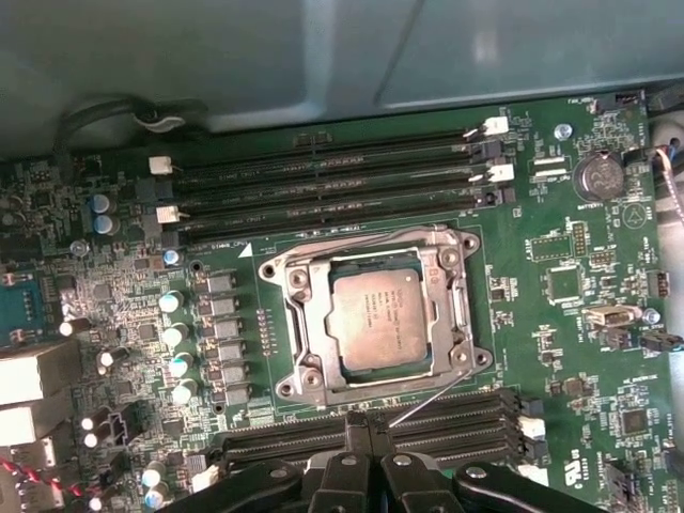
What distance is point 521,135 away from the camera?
0.199m

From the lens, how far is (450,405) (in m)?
0.197

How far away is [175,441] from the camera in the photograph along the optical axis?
7.66 inches

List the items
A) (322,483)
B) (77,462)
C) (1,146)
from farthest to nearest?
(77,462), (1,146), (322,483)

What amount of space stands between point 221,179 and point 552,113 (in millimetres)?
158

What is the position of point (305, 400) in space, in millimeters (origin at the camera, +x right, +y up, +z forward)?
(-17, -64, 195)

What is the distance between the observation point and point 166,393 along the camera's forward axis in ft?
0.633

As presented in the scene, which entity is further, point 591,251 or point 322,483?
point 591,251

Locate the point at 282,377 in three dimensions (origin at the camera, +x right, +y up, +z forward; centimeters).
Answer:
(-2.8, -5.4, 19.6)

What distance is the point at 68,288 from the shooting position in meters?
0.187

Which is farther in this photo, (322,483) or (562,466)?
(562,466)

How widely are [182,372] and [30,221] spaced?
0.095m

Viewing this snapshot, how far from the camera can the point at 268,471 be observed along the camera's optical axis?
105 mm

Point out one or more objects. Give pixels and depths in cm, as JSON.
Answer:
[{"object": "cpu cover", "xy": [452, 312], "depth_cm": 19.5}]

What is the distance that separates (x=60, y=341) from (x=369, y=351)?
5.35 inches

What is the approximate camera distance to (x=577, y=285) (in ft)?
0.671

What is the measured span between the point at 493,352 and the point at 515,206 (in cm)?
7.0

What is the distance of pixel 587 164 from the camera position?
0.196 meters
